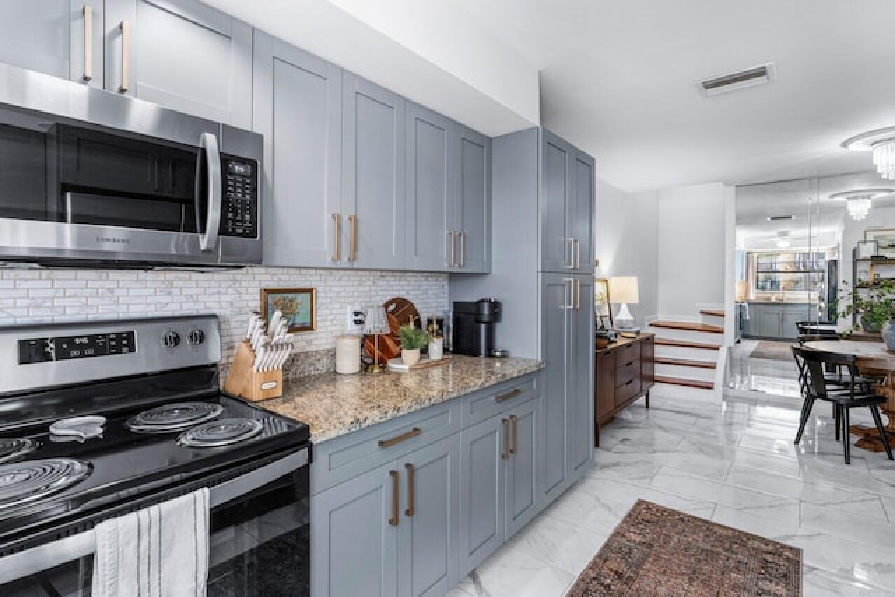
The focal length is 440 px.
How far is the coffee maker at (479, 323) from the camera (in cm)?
263.5
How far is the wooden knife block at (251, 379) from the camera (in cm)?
161.1
